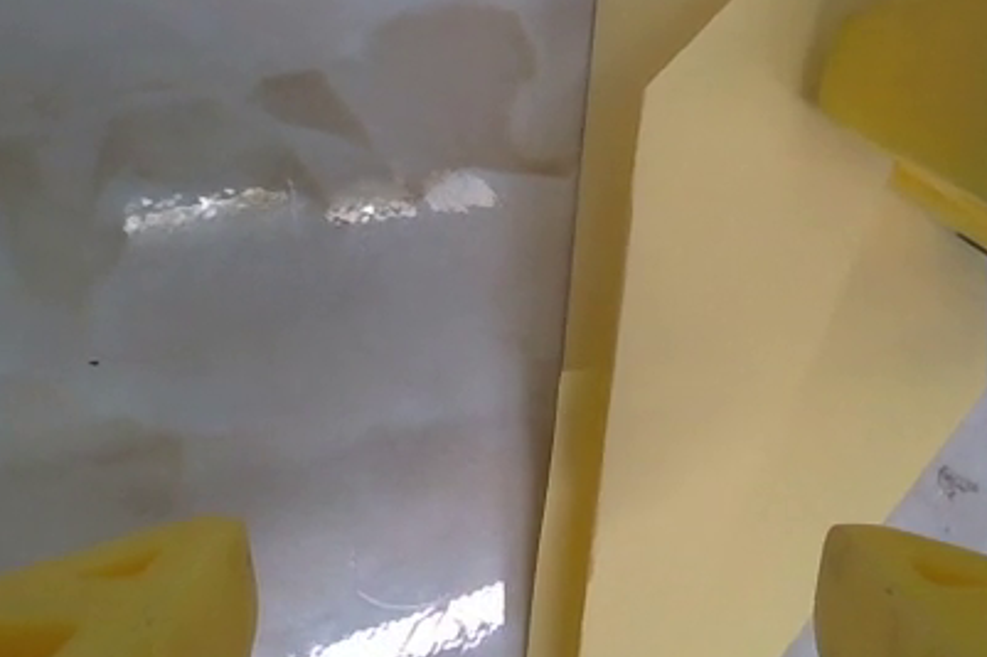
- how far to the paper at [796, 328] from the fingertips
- 86 mm
